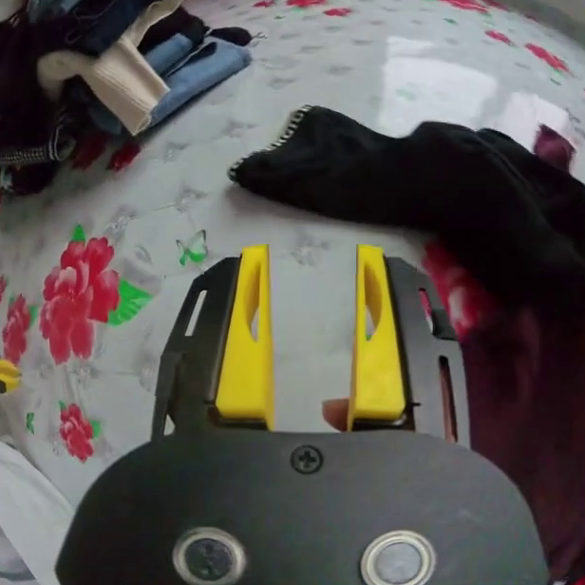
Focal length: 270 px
What's the range from the camera to the spot at pixel <452, 291>?
Around 11.4 inches

Say whether the spot at pixel <489, 82> sits closer to the lens than the spot at pixel <423, 33> does.
Yes

What distance separates the spot at pixel <66, 165> from the spot at pixel <423, 33>?
Around 40.8 inches

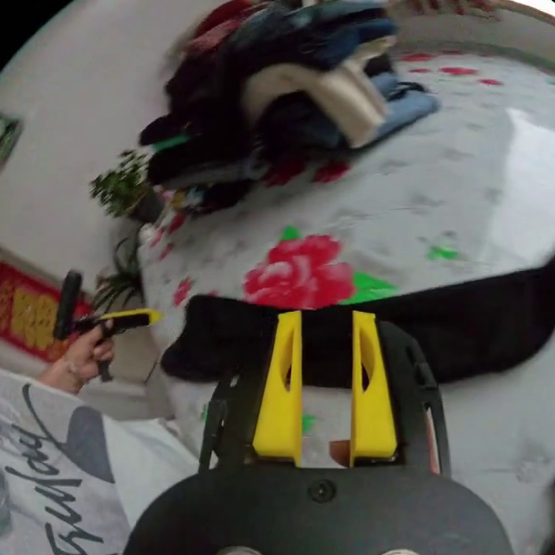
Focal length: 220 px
What's the range from the camera to the spot at pixel <164, 320>?
Around 24.8 inches

Say whether the spot at pixel <489, 471> sits closer to the lens than the spot at pixel <393, 178> does.
Yes

What distance separates the spot at pixel <205, 216> from the spot at pixel <334, 277>?
Around 25.3 inches

